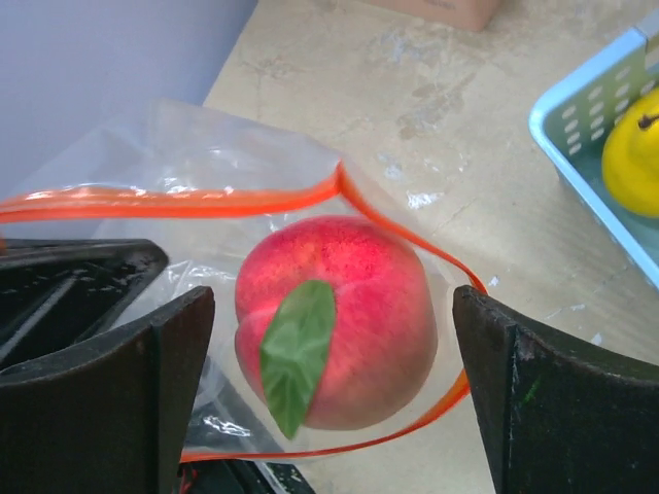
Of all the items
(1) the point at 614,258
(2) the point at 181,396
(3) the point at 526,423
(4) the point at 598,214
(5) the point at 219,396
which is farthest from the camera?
(5) the point at 219,396

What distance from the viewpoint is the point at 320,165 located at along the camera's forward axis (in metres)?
0.387

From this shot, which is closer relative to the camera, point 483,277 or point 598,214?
point 598,214

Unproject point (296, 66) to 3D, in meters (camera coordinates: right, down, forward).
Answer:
(-0.043, -0.197, 0.427)

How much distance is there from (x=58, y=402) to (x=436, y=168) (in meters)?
0.302

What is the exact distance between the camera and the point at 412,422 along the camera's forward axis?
0.301 meters

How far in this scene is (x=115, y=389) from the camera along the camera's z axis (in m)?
0.084

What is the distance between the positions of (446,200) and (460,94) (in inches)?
3.49

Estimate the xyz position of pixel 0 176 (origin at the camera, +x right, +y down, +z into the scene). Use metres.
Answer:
(-0.362, -0.082, 0.431)

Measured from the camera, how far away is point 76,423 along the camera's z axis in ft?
0.233

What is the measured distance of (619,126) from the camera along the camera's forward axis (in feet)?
0.719

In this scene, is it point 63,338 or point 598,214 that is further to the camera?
point 598,214

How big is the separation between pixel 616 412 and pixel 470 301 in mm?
70

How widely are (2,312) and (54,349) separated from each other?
0.021 meters

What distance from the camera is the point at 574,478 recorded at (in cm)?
7.8

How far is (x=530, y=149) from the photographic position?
0.948 ft

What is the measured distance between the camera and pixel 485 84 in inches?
12.39
